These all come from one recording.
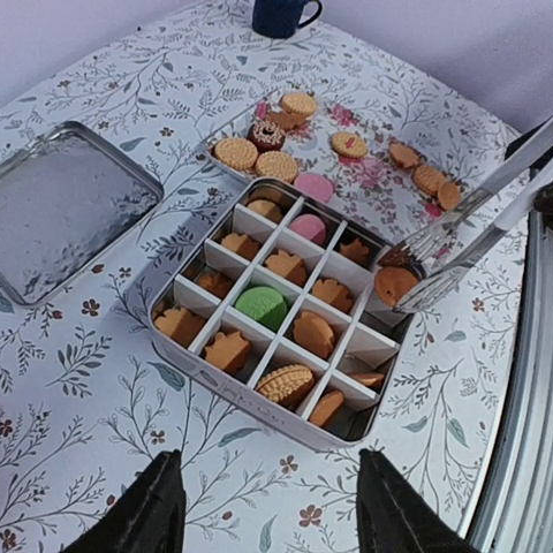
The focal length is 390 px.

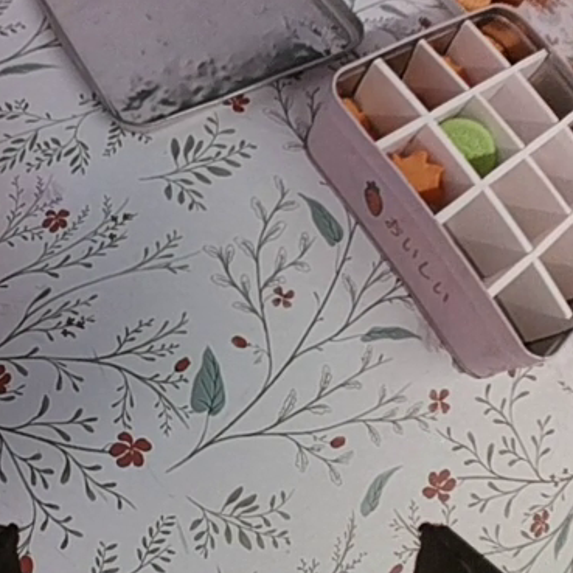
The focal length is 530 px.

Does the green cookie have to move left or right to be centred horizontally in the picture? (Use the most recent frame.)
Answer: Left
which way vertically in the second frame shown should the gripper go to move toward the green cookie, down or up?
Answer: Up
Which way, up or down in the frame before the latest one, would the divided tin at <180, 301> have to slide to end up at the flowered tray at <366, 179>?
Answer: Up
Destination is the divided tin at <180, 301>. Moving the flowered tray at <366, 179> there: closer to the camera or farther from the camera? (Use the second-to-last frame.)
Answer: Closer
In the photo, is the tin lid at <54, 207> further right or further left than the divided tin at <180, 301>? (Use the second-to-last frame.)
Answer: Left
